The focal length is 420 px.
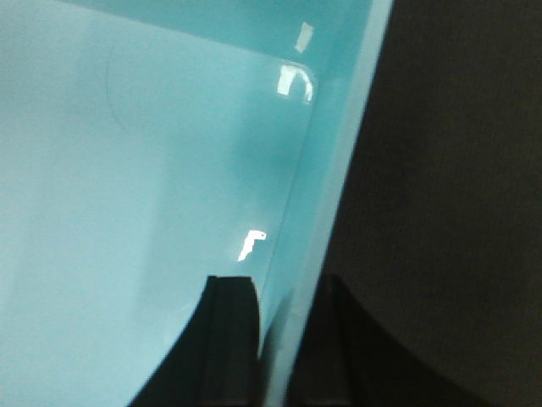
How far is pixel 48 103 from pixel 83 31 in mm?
36

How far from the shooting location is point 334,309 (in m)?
0.092

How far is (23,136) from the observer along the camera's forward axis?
188 millimetres

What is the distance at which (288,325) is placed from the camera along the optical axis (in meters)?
0.090

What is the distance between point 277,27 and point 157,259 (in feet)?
0.365

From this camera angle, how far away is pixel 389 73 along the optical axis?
0.205 metres

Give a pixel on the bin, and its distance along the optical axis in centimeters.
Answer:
(128,170), 18.5 centimeters

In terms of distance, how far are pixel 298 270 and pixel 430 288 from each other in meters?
0.112

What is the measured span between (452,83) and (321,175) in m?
0.102

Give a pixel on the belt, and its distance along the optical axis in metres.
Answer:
[457, 170], 0.199 metres

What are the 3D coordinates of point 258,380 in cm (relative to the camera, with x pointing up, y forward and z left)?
(-3.8, 8.3, 0.2)

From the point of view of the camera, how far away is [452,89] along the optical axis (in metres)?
0.203

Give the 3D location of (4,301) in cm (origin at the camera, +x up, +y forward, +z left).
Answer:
(-5.0, 18.7, 11.8)

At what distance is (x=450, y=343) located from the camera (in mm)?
195

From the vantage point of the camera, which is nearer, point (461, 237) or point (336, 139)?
point (336, 139)

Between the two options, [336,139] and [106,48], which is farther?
[106,48]

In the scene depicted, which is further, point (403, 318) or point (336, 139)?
point (403, 318)

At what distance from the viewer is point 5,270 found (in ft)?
0.615

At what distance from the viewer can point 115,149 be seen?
18.5 cm
